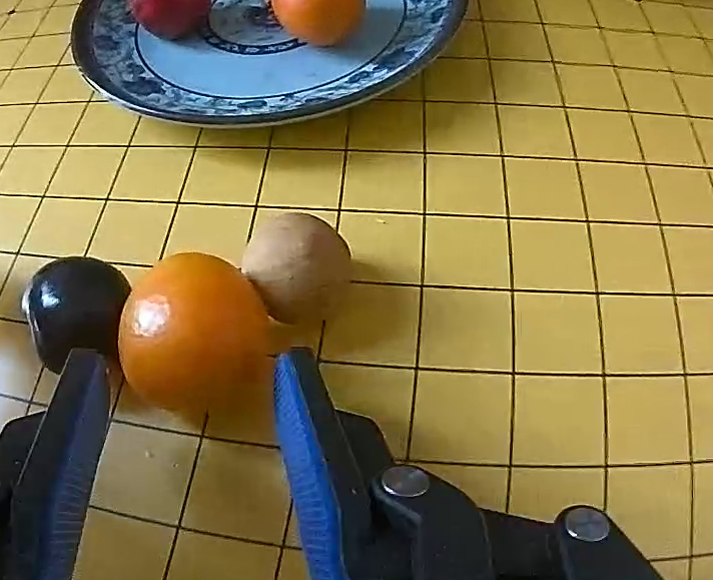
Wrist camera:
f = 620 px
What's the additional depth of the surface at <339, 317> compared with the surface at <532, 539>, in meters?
0.075 m

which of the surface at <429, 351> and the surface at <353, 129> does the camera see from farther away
The surface at <353, 129>

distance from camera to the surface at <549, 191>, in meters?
0.171 m

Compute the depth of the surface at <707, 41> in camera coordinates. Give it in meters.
0.205 m

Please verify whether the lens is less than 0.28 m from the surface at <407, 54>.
Yes

